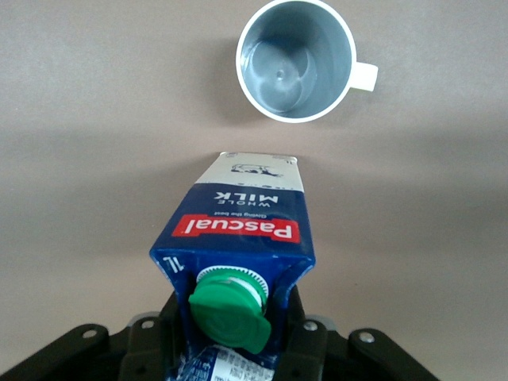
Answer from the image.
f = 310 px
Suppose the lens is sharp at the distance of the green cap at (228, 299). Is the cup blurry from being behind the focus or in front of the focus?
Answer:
behind the focus
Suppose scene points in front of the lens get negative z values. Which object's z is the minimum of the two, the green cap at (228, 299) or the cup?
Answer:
the cup
